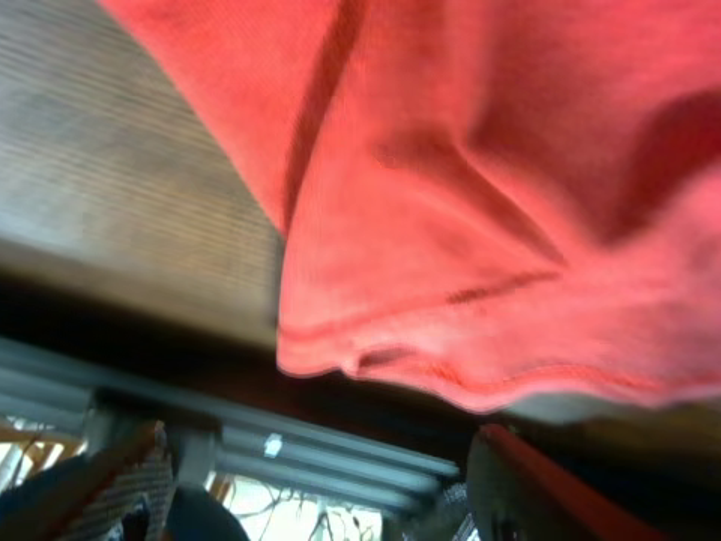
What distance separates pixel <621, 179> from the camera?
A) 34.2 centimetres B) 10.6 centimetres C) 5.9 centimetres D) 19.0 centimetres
B
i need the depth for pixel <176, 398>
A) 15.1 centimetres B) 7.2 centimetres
A
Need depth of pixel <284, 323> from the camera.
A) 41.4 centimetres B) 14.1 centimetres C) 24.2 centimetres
B
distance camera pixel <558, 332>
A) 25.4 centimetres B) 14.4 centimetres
B
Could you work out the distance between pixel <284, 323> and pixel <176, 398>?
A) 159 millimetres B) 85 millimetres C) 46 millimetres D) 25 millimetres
C
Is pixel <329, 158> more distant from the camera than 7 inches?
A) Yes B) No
B
